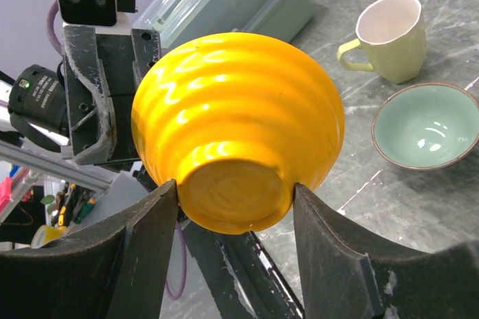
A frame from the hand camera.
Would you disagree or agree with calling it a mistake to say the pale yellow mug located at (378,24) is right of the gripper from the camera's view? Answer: Disagree.
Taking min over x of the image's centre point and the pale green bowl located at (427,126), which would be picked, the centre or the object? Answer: The centre.
